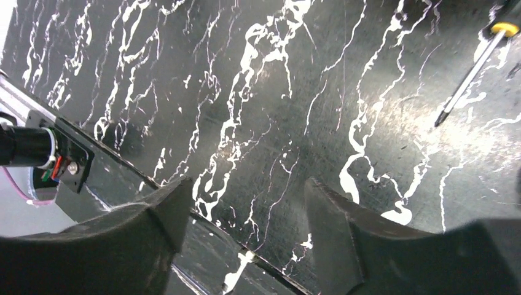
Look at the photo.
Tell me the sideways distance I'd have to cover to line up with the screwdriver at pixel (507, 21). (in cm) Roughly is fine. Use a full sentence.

The side-to-side move that centers the gripper on the screwdriver at pixel (507, 21) is 18 centimetres to the right.

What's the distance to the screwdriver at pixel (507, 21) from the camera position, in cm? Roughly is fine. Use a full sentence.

In camera coordinates, the screwdriver at pixel (507, 21) has a depth of 18 centimetres.

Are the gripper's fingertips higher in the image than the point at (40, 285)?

Yes.

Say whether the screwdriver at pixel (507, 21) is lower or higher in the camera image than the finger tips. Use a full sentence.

The screwdriver at pixel (507, 21) is higher in the camera image.

